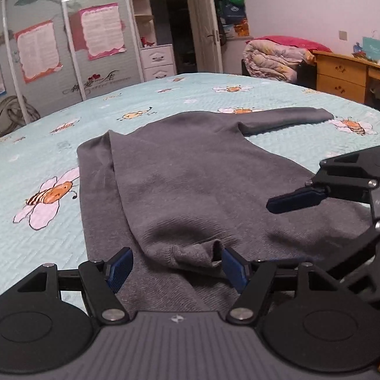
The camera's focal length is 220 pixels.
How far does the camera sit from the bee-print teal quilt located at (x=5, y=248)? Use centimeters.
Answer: Approx. 24.2 centimeters
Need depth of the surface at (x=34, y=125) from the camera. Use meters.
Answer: Approx. 1.007 meters
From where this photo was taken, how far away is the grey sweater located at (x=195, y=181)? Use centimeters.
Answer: Approx. 28.2 centimeters
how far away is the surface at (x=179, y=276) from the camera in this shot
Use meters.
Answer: Approx. 0.176 meters
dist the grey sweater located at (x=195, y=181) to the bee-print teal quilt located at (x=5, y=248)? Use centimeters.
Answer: Approx. 31.3 centimeters
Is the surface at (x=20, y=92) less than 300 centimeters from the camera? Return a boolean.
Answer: True
